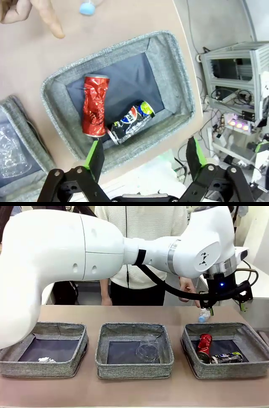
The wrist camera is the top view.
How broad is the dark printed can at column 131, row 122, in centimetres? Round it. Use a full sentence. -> The width of the dark printed can at column 131, row 122 is 5 centimetres.
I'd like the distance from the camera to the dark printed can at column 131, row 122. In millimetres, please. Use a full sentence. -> The camera is separated from the dark printed can at column 131, row 122 by 333 millimetres.
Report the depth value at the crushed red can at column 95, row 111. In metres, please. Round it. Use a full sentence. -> In this image, the depth of the crushed red can at column 95, row 111 is roughly 0.29 metres.
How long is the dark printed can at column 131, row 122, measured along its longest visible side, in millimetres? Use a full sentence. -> The real-world length of the dark printed can at column 131, row 122 comes to approximately 114 millimetres.
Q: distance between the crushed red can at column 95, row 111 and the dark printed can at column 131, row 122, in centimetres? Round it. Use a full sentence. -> In the real scene, the crushed red can at column 95, row 111 and the dark printed can at column 131, row 122 are separated by 8 centimetres, point to point.
